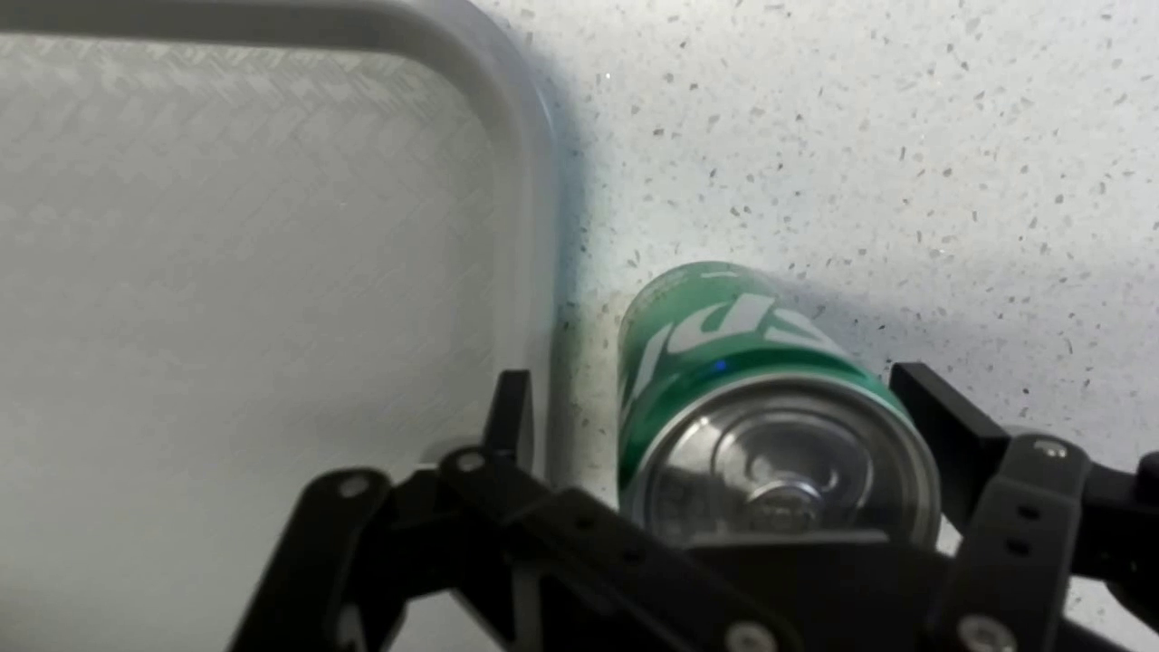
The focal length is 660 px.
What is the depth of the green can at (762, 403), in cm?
12.3
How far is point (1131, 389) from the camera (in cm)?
21.4
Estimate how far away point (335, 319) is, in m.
0.22
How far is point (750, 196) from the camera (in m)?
0.20
